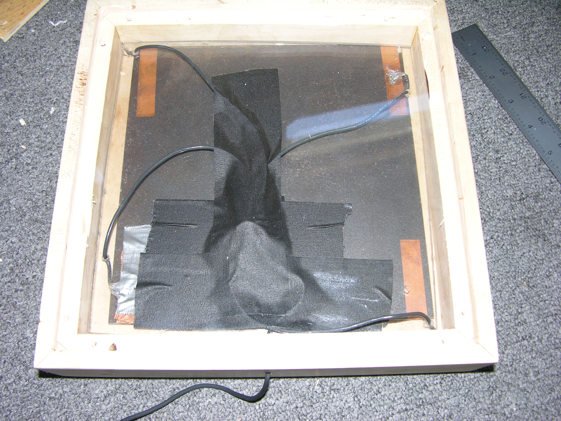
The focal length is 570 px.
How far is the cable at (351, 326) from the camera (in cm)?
35.7
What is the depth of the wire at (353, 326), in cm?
35.7
